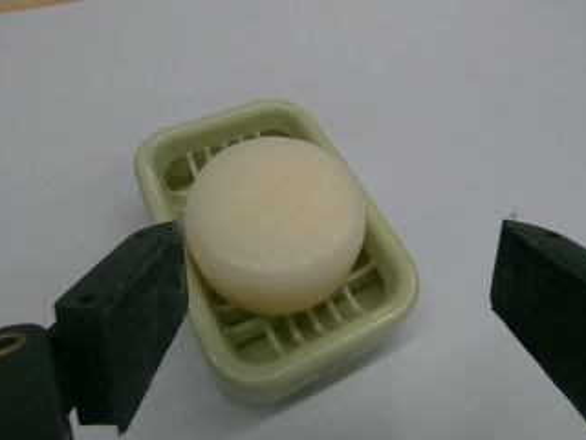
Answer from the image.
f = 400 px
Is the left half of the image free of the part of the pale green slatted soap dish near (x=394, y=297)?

Yes

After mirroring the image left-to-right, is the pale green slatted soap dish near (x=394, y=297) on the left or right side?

Left

